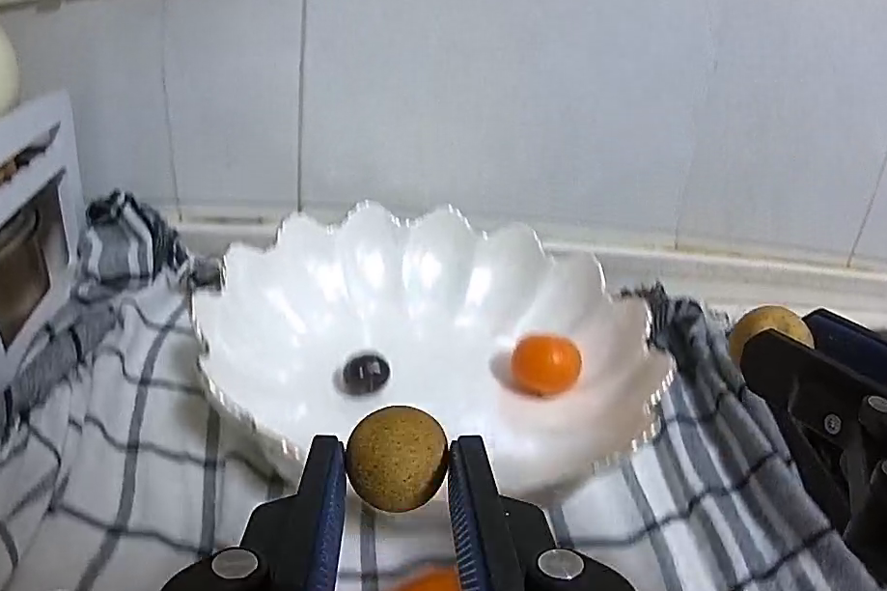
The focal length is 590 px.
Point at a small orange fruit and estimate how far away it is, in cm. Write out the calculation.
Location: (545, 365)
Opposite edges: (511, 365), (582, 365)
Apparent size = 582 − 511 = 71 px
Actual size ≈ 4.6 cm
Depth = focal length × actual size / apparent size = 590 × 4.6 / 71 = 38.2 cm
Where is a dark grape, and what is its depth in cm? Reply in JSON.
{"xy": [367, 370], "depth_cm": 35.6}
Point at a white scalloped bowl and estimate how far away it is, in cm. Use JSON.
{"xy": [307, 310], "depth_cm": 40.7}
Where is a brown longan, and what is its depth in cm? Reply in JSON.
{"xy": [399, 455], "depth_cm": 11.8}
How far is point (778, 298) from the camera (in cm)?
52.6
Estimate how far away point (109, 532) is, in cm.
26.6
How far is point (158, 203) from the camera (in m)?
0.47
